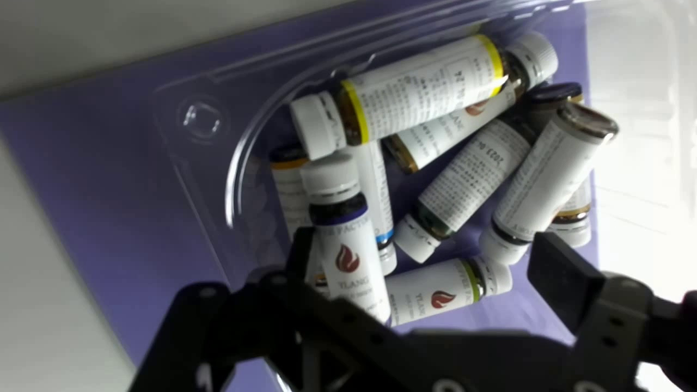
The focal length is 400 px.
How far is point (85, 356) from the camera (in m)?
0.200
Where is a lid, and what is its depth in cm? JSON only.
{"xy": [316, 116], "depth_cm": 13.2}
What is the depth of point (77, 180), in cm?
17.3
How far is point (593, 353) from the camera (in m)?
0.080
